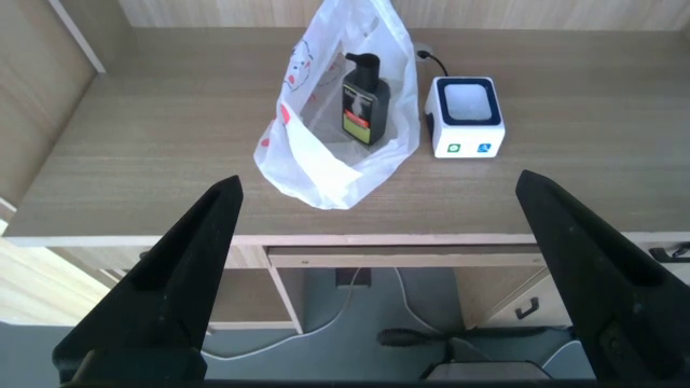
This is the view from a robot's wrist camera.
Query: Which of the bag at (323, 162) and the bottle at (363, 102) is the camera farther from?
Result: The bottle.
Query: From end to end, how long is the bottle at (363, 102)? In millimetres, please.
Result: ~128 mm.
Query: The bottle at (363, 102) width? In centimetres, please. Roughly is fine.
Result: ~6 cm.
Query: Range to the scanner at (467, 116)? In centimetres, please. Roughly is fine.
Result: ~48 cm.
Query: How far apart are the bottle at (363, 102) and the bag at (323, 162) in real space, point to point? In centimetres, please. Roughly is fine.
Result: ~11 cm.
